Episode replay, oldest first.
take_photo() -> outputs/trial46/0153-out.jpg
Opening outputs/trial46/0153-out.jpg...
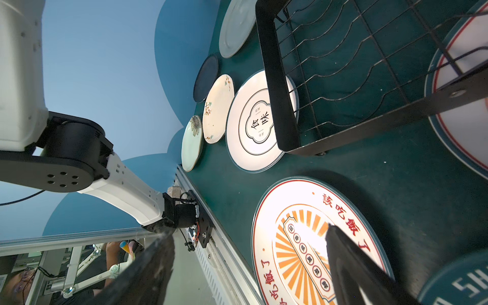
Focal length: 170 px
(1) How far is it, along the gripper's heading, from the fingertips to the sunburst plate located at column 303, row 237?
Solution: 9.8 cm
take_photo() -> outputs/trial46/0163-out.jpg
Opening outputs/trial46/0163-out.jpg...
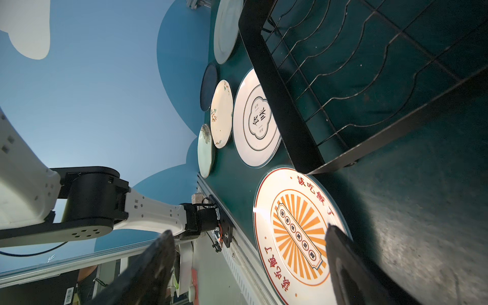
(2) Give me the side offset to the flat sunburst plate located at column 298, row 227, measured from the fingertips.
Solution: 8.4 cm to the right
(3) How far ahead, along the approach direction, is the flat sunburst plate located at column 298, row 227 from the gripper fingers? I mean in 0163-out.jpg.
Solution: 11.7 cm
